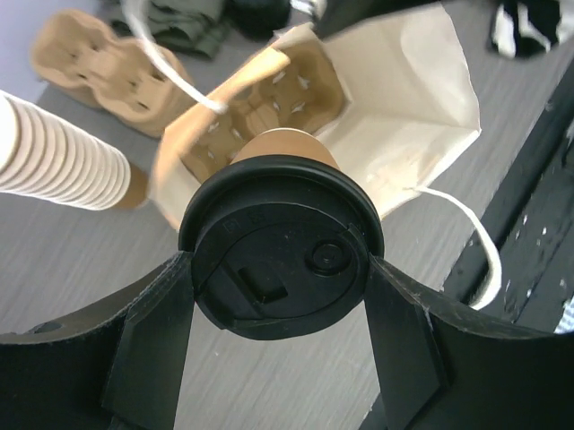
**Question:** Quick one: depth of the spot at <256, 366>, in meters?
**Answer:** Approximately 0.494m.

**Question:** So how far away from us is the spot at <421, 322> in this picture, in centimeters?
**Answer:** Approximately 8.6cm.

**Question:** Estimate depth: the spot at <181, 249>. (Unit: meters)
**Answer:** Approximately 0.148m.

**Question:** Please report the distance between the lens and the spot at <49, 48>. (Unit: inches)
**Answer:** Approximately 19.0in.

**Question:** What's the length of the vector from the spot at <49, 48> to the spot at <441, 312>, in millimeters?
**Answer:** Approximately 598mm.

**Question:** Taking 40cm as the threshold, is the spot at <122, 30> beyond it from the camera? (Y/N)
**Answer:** Y.

